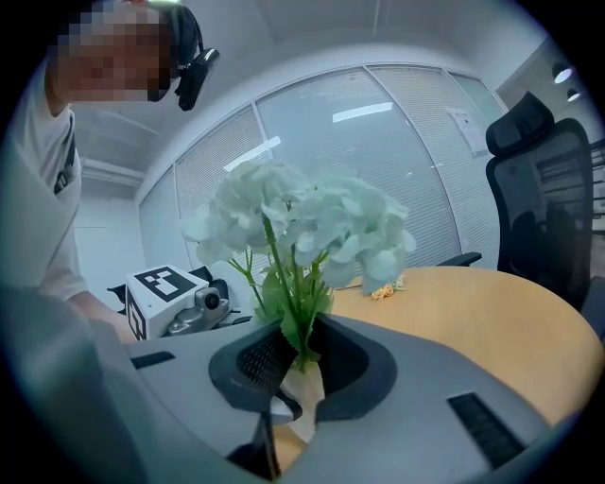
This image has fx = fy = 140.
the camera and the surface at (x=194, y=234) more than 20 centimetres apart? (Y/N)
N.

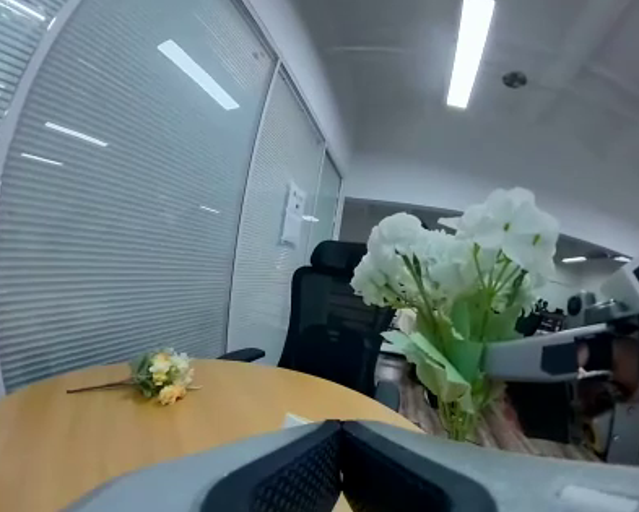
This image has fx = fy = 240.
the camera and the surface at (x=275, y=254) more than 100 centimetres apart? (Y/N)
Y.

